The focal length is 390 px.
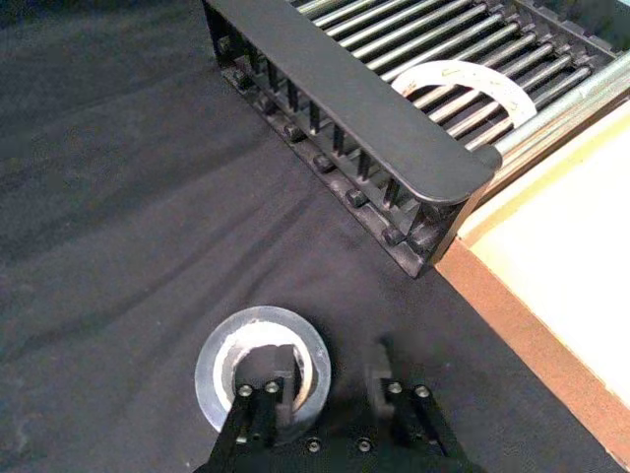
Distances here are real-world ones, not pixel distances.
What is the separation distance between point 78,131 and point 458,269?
0.883 feet

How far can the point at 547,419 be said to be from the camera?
0.18 meters

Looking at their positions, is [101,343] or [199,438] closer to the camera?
[199,438]

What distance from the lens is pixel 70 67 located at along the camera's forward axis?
0.30 metres

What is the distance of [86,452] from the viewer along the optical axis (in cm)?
17.7

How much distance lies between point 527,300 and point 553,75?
0.18 m

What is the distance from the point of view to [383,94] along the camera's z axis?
6.35 inches

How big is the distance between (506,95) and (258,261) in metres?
0.19

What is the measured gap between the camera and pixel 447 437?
0.463ft

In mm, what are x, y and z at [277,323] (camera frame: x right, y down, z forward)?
(-19, 38, 182)

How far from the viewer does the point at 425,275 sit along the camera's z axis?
21.7cm

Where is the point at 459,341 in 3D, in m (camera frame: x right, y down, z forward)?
(0.073, 0.051, 0.199)

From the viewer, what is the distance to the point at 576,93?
0.17m

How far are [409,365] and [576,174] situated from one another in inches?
6.57

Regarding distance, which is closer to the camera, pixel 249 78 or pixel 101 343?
pixel 101 343

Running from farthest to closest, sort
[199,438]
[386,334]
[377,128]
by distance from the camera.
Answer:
[386,334], [199,438], [377,128]

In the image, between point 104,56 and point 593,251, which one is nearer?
point 593,251

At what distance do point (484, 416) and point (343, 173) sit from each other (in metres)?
0.15

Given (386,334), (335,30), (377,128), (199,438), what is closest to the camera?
(377,128)

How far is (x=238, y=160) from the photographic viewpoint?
0.844ft

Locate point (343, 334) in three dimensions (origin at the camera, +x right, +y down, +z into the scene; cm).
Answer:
(1.3, 4.8, 20.1)

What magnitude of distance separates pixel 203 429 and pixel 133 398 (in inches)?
1.52

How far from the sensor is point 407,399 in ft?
0.51
